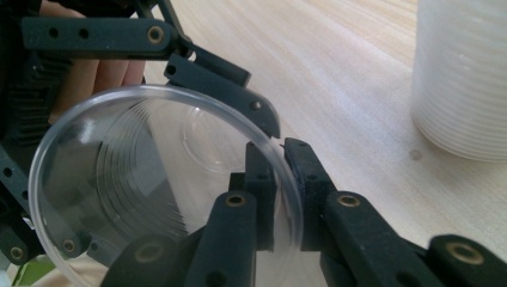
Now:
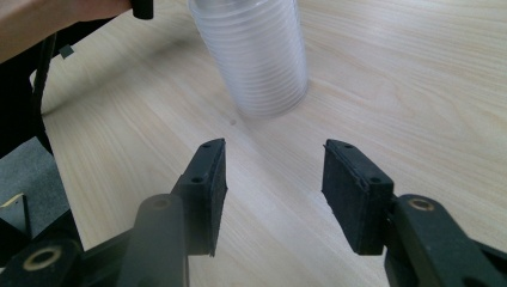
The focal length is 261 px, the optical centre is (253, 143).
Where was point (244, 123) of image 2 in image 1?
[438, 161]
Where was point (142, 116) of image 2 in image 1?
hidden
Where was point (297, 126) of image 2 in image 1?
out of view
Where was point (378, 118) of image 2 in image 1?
out of view
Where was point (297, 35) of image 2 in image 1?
out of view
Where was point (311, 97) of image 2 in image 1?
out of view
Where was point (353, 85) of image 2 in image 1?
out of view
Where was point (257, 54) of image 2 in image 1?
out of view
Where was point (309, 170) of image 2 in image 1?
out of view
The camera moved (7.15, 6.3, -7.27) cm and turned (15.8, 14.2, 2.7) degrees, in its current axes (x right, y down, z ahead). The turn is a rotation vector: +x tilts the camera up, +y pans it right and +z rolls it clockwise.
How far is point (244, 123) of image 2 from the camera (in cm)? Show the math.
Same point in image 1: (438, 161)
Lens distortion: small
Without the rotation = (438, 161) rotated by (-15.8, -14.2, -2.7) degrees = (362, 223)
Parallax in x = 362 − 244 = 118 px
Pixels from centre = 362 − 253 = 109 px
Depth = (focal length × move right − pixels from centre × move ahead) / parallax = (261 × 7.15 − 109 × (-7.27)) / 118 = (1866.15 − (-792.43)) / 118 = 2658.58 / 118 = 22.5 cm
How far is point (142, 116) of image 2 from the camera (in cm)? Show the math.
Same point in image 1: hidden, so can't triangulate
Depth by eye ≈ 27.2 cm
